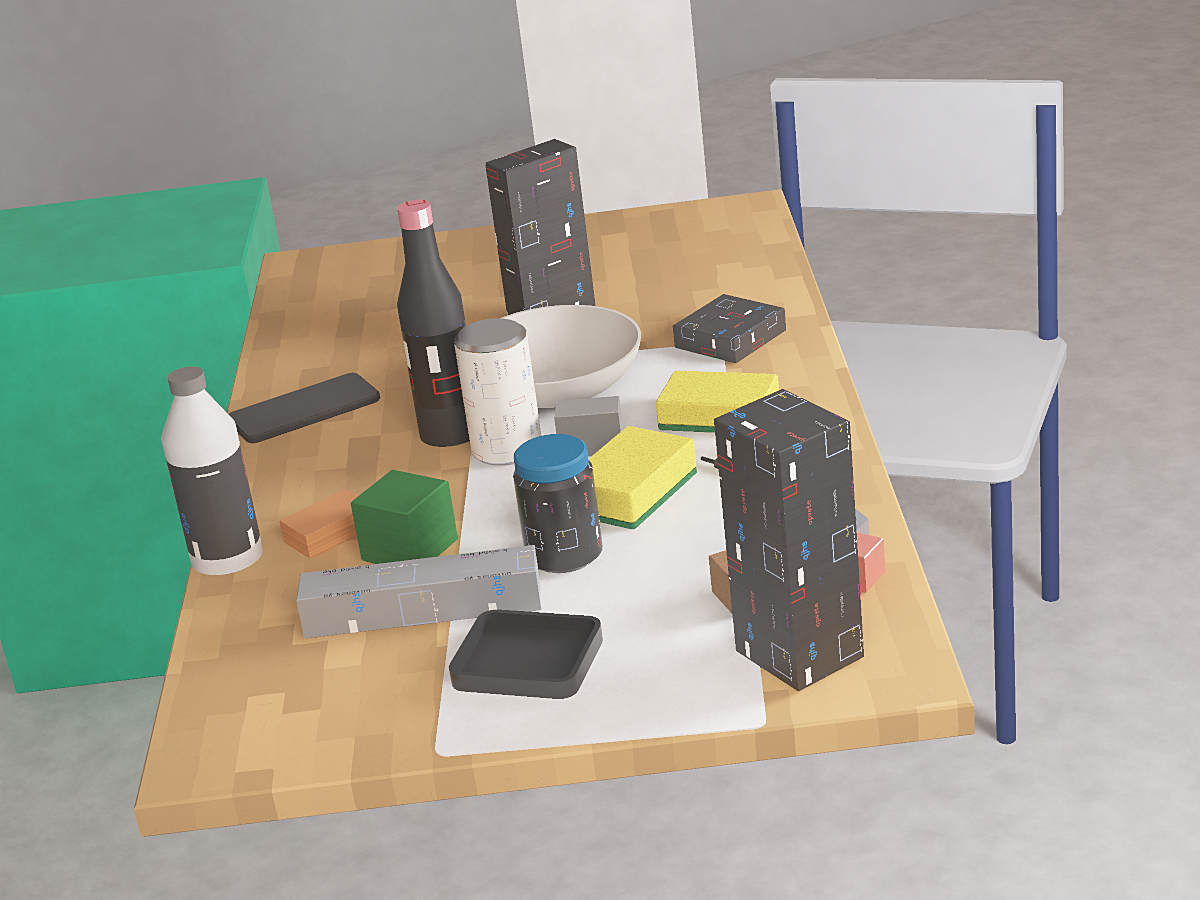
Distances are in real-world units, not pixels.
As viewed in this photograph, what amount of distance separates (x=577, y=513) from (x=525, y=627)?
0.11 m

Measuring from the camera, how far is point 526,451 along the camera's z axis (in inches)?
66.46

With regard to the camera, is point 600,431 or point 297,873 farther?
point 297,873

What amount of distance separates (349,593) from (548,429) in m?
0.36

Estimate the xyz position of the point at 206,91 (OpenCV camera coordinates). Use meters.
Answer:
(-0.980, -0.892, 5.117)

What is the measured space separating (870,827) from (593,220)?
97.0 cm

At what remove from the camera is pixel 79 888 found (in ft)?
9.49

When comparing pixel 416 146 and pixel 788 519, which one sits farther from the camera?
pixel 416 146

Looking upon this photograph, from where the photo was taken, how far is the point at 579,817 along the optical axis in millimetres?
2909

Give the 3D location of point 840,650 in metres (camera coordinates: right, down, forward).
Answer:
(0.180, 0.150, 1.535)

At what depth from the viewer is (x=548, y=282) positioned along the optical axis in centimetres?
209.0

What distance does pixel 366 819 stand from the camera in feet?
9.71

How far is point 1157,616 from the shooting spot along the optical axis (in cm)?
318.7

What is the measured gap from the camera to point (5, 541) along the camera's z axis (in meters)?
3.22

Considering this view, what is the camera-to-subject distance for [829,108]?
2996 mm

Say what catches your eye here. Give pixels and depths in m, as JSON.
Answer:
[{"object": "phone", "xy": [303, 407], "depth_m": 2.024}, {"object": "bowl", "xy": [577, 350], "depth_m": 2.056}]

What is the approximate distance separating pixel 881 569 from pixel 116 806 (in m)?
1.75

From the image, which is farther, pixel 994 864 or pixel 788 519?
pixel 994 864
